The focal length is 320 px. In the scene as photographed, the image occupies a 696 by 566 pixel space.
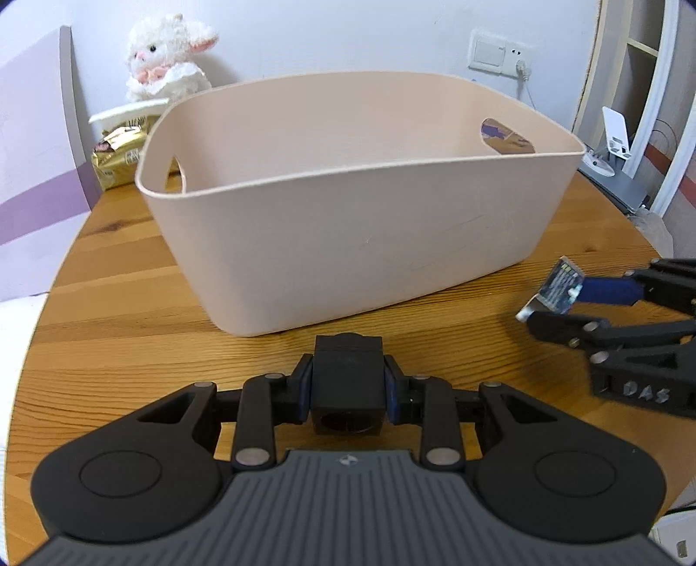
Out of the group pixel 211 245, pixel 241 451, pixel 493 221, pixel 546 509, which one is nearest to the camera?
pixel 546 509

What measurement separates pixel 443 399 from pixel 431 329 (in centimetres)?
13.4

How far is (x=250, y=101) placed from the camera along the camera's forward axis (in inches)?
10.06

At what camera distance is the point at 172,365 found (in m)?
0.191

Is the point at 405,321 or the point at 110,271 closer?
the point at 405,321

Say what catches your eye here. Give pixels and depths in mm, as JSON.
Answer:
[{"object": "beige plastic basket", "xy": [348, 227], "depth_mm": 145}, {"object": "white plush lamb", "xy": [168, 57], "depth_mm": 340}, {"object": "gold packet", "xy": [115, 159], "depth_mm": 327}, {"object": "round wooden table", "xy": [131, 305], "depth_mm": 223}, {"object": "black cube-shaped block", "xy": [347, 383], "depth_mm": 127}]

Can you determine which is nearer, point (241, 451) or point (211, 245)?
point (241, 451)

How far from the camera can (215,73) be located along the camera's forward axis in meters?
0.468

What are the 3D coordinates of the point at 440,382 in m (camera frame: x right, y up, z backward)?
(0.029, -0.031, -0.098)

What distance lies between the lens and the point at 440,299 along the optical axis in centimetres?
23.4

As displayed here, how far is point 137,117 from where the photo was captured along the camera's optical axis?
32.4 centimetres

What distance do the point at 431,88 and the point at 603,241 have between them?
0.268 meters

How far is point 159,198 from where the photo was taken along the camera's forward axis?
111 mm

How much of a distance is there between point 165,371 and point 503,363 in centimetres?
22.8

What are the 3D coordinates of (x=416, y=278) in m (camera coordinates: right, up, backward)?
(0.042, 0.003, -0.199)

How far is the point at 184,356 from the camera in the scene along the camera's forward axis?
19.7 cm

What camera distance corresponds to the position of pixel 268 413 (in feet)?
0.256

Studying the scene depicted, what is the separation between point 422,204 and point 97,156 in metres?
0.432
